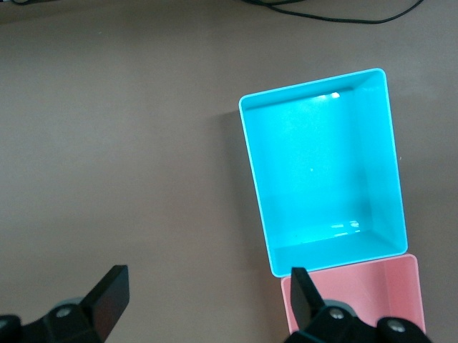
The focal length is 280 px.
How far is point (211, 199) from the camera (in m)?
0.56
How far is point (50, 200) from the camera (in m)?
0.57
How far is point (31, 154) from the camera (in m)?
0.56
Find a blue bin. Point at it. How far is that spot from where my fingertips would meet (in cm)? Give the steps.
Where the fingertips would meet: at (212, 273), depth ~ 16.4 cm
Blue bin: at (320, 138), depth ~ 54.9 cm
Forward = object depth - fingertip depth = 54.9 - 16.4 = 38.5 cm
Right of the fingertips ~ 18.8 cm
Down from the fingertips ~ -12.7 cm
Straight-line distance = sqrt(forward**2 + right**2 + down**2) = sqrt(38.5**2 + 18.8**2 + (-12.7)**2) = 44.7 cm
